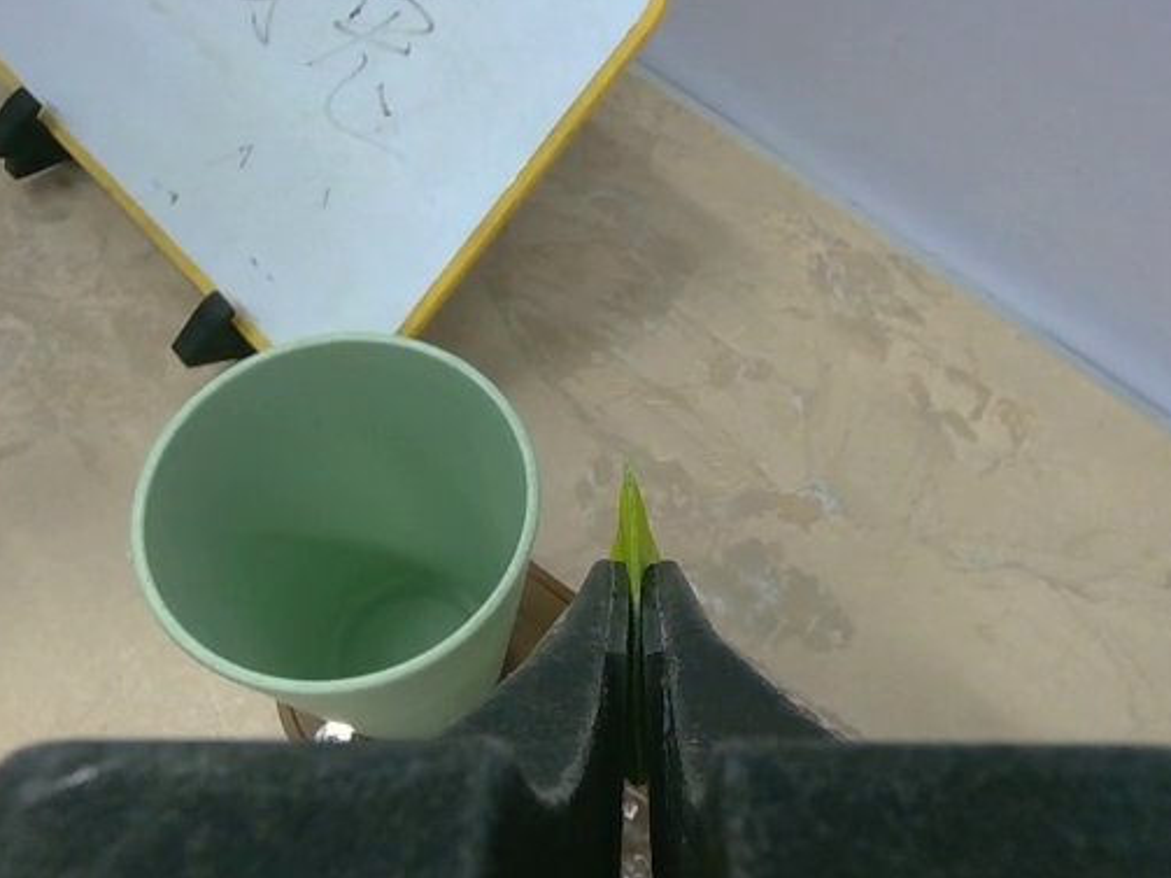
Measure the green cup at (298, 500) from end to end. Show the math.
Real span ≈ 8.8 cm
Opposite edges: (157, 444), (523, 590)
Span in pixels = √((523 - 157)² + (590 - 444)²) = 394 px
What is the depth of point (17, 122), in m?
0.392
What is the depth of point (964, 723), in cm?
34.9
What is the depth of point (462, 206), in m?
0.342
